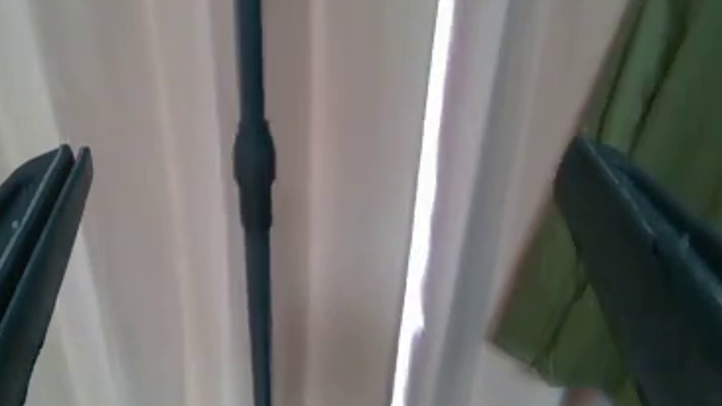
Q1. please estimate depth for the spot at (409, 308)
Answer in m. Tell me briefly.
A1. Estimated at 0.710 meters.

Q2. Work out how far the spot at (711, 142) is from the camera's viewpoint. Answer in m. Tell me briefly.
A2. About 0.495 meters from the camera.

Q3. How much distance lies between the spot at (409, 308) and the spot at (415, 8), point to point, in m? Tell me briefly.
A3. Roughly 0.326 meters in a straight line.

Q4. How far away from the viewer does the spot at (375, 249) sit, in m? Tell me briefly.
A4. About 0.680 meters from the camera.

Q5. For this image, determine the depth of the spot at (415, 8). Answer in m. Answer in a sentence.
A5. I'd say 0.530 meters.

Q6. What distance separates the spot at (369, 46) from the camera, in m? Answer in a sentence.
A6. The camera is 0.550 meters from the spot at (369, 46).

